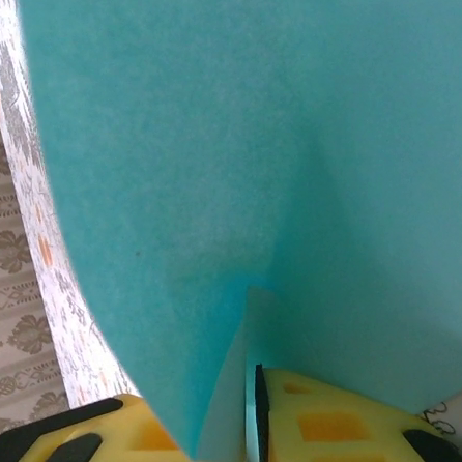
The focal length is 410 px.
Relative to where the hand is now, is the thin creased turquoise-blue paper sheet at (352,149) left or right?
right
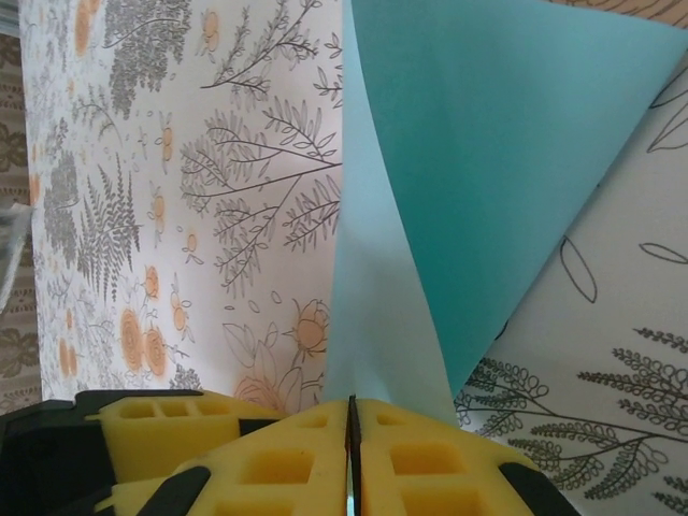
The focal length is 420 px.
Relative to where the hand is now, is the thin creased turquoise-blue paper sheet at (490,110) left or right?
right
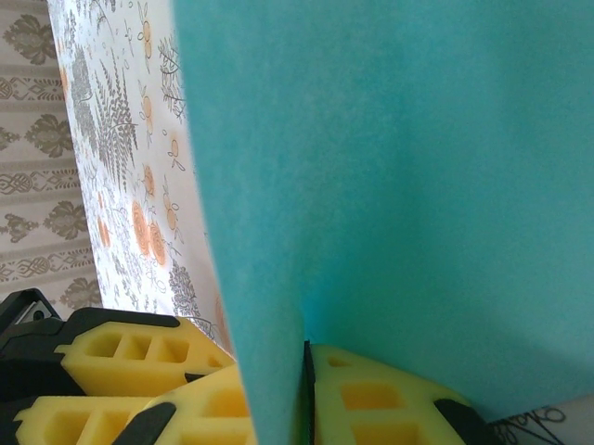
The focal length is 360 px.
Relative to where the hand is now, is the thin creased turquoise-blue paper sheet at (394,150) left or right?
right
